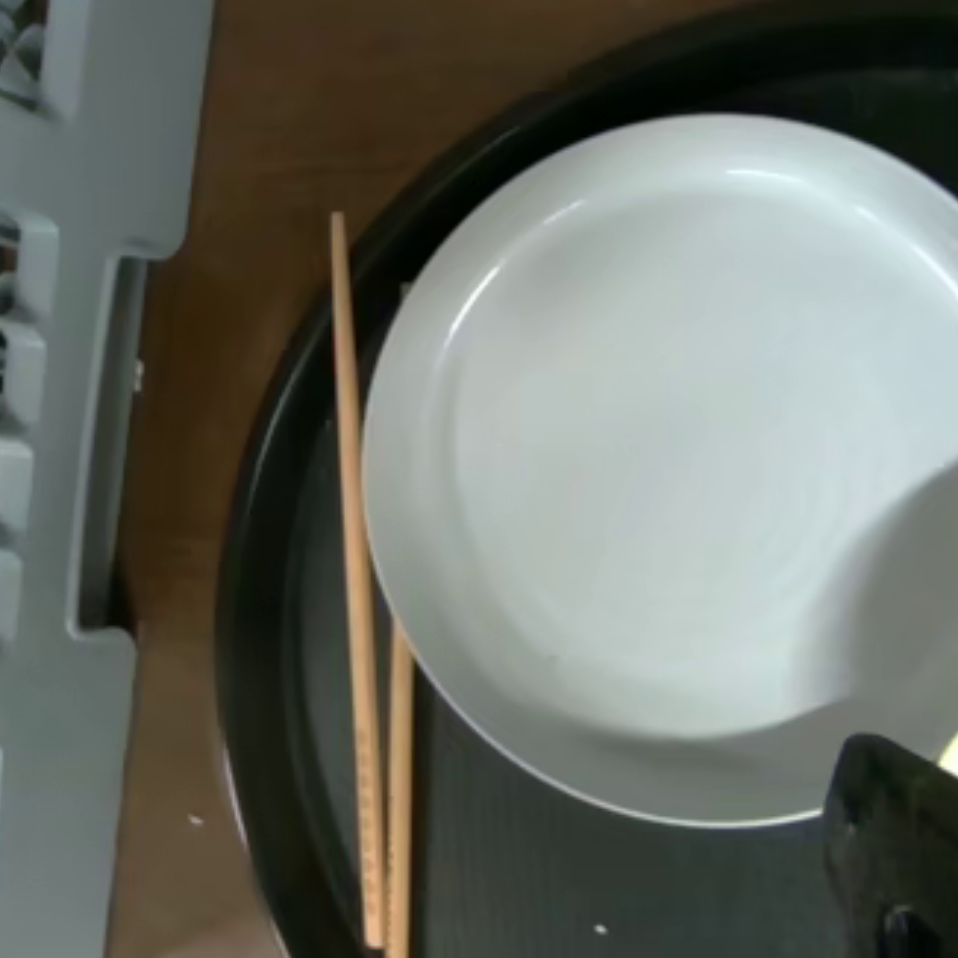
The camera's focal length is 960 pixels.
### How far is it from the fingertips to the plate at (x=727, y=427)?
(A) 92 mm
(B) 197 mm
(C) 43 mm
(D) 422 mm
B

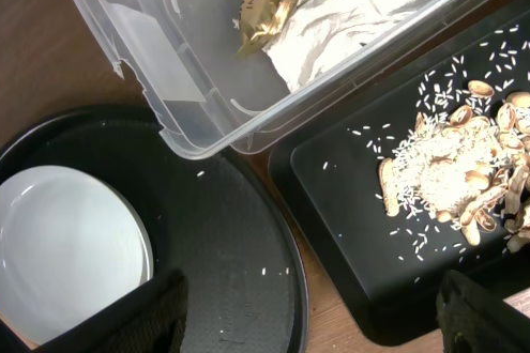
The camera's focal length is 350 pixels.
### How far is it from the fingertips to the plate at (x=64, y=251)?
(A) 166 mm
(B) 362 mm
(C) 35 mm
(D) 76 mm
B

